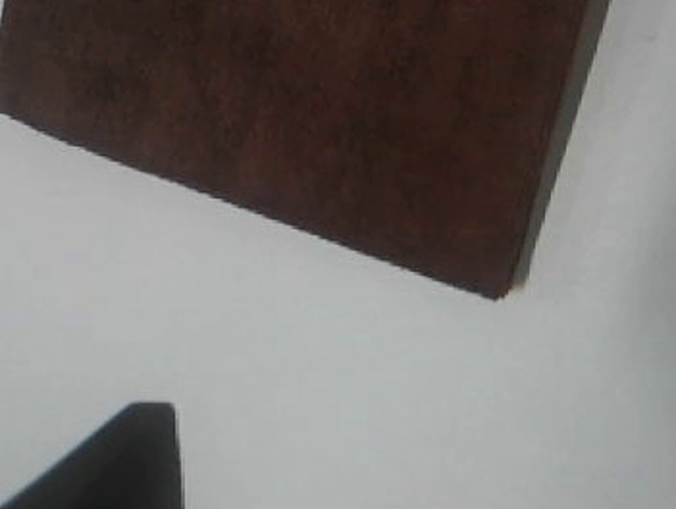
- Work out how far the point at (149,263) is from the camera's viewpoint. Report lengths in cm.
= 28.5
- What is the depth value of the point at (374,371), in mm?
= 250
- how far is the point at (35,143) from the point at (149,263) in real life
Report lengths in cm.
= 5.4
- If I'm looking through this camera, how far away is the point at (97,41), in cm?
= 27.8
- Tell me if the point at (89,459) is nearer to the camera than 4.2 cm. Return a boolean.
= false
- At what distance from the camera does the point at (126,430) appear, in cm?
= 11.0
